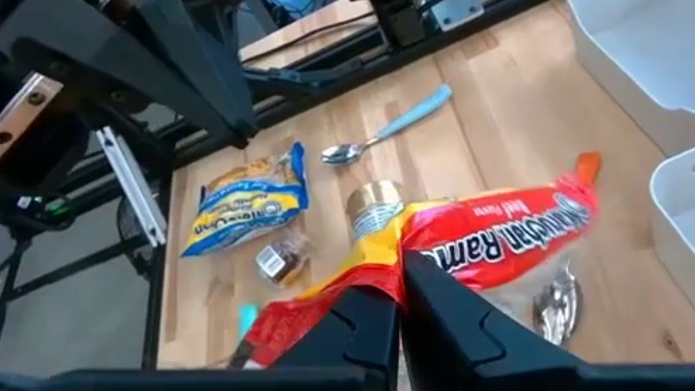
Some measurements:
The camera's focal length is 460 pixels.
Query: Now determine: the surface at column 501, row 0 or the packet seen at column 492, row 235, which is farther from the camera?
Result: surface at column 501, row 0
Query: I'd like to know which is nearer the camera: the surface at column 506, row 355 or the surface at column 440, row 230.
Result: surface at column 506, row 355
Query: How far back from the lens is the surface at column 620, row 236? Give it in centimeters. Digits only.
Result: 34.9
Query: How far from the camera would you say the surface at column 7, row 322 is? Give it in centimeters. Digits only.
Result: 228.1
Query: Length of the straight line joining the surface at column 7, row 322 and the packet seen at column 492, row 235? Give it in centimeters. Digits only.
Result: 281.7
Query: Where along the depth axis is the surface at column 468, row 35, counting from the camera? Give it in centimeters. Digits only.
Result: 52.8
